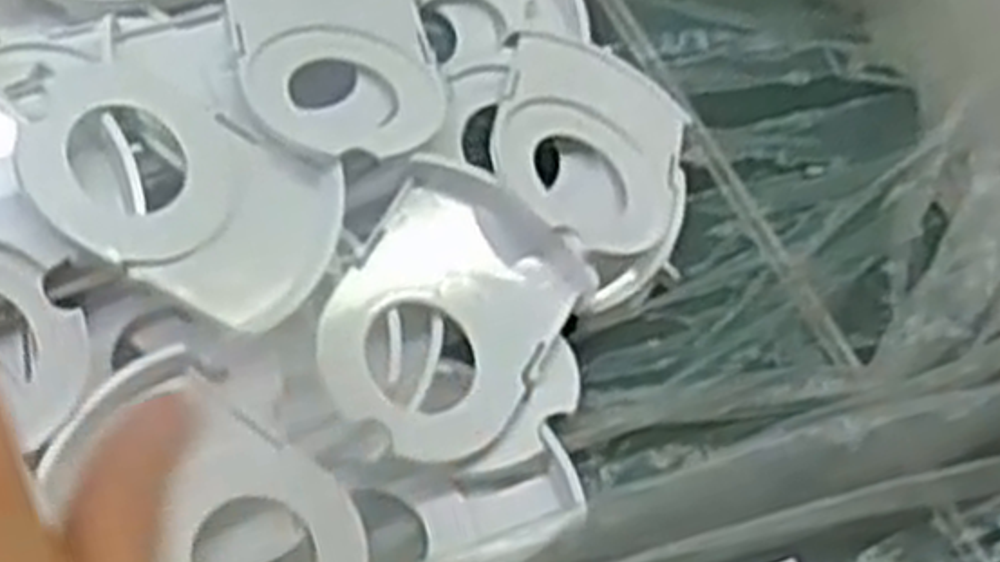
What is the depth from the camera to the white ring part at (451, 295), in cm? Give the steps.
Edges: (509, 194), (353, 428)
Physical size parallel to the image plane ≈ 7.1 cm
Size in pixels = √((509 - 353)² + (428 - 194)²) = 281 px
Focal length ≈ 1430 px
Distance = focal length · physical size / size in pixels = 1430 · 7.1 / 281 = 36.1 cm
